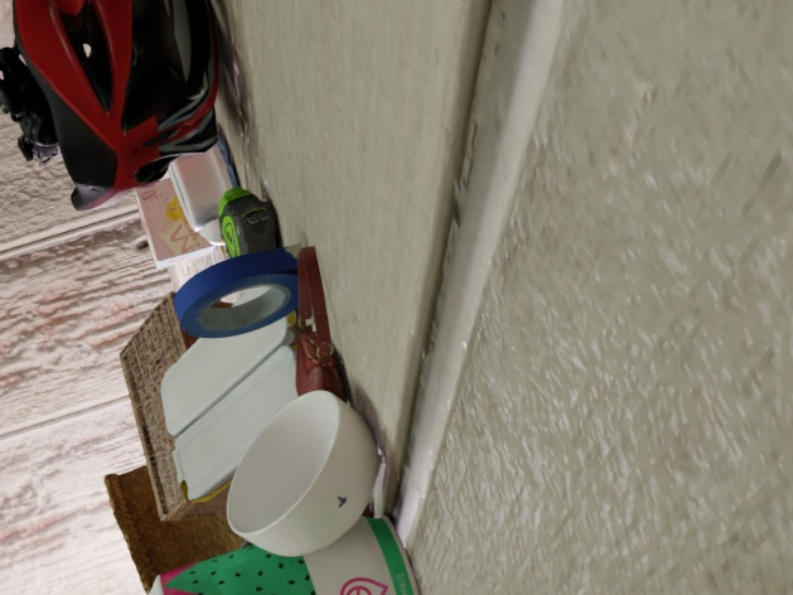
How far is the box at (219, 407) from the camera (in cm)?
93.8
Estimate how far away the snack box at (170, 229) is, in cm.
143.2
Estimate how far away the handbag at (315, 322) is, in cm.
75.1
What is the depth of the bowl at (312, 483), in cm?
72.2
